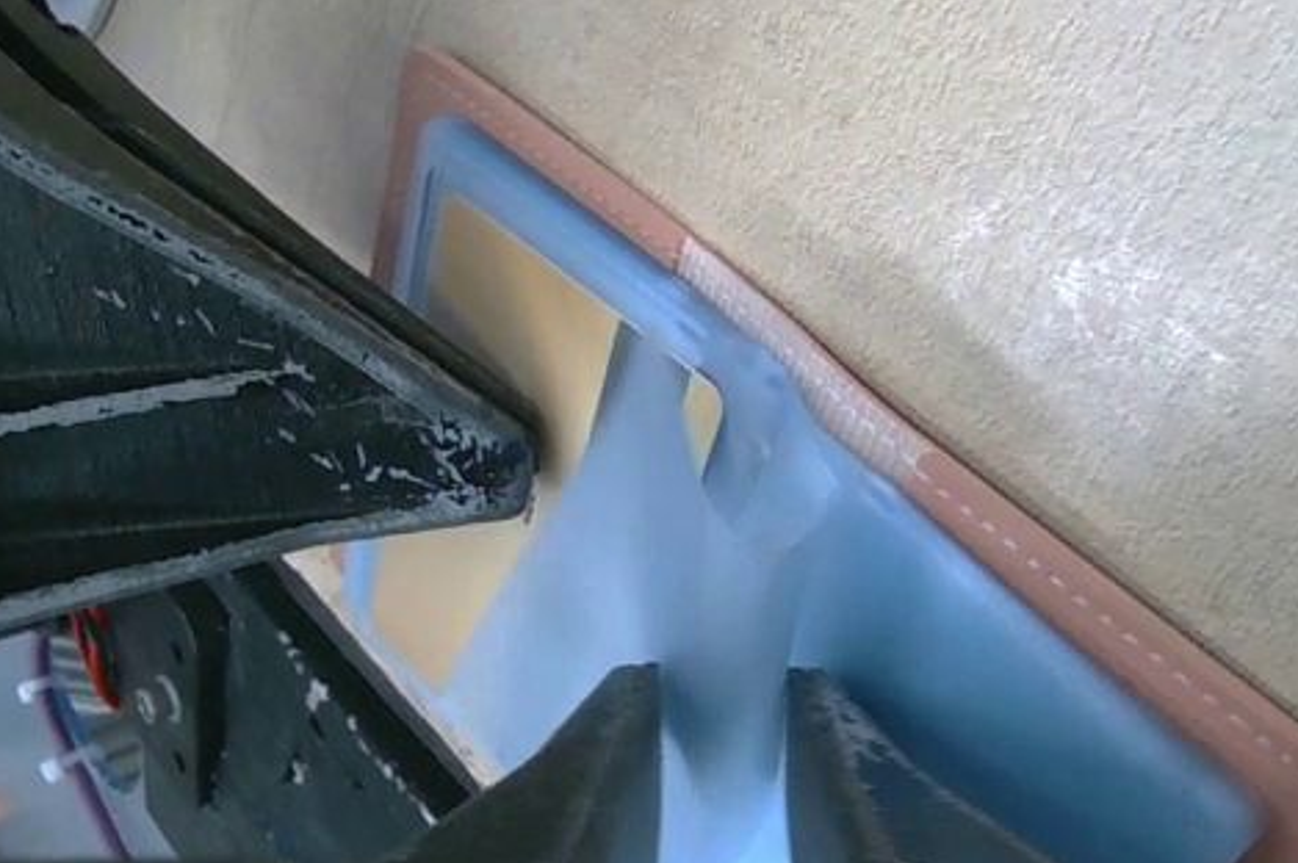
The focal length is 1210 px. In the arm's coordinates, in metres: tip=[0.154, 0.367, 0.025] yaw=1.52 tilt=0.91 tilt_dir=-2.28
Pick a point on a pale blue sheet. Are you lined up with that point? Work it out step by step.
Pale blue sheet: pixel (637, 562)
Going straight down, the gripper lands at: (761, 688)
Offset right in the image ≈ -0.025 m
Offset up in the image ≈ 0.011 m
Image right, in the arm's axes = (cos(yaw), sin(yaw)) = (cos(1.52), sin(1.52)) = (0.051, 0.999)
Image up, in the arm's axes = (-sin(yaw), cos(yaw)) = (-0.999, 0.051)
Move = offset right × image right + offset up × image up = -0.025 × (0.051, 0.999) + 0.011 × (-0.999, 0.051) = (-0.012, -0.024) m
Goal = tip + move = (0.154, 0.367) + (-0.012, -0.024) = (0.142, 0.343) m
Distance to move = √((-0.012)² + (-0.024)²) = 0.027 m
Lined up (within 0.02 m)? 0.027 ≥ 0.02, so no
